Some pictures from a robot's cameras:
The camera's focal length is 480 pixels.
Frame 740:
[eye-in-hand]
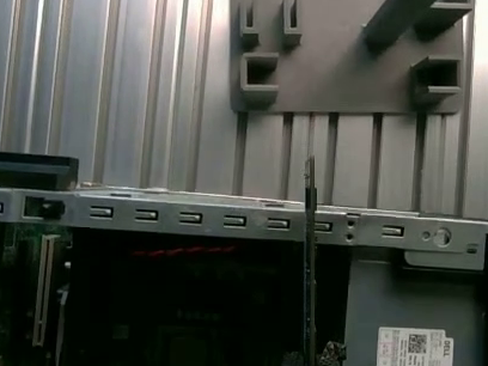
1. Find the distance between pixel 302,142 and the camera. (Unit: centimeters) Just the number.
41.1
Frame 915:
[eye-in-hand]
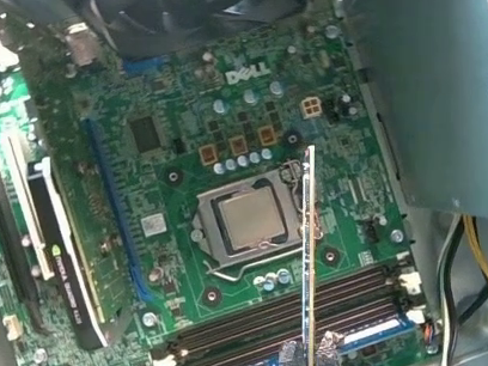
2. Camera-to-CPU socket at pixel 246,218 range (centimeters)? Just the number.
28.2
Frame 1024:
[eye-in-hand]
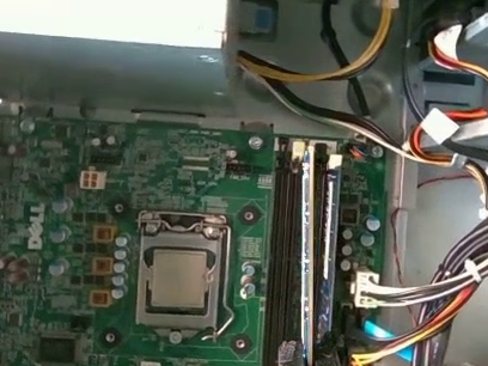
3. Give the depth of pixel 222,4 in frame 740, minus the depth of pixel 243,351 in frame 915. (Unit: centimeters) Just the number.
13.2
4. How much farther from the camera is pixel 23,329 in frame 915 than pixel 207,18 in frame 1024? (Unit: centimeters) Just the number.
14.7
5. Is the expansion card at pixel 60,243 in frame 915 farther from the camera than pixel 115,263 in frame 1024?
No.
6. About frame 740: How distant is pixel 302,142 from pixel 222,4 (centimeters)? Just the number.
13.9
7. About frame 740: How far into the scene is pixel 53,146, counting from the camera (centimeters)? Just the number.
41.3
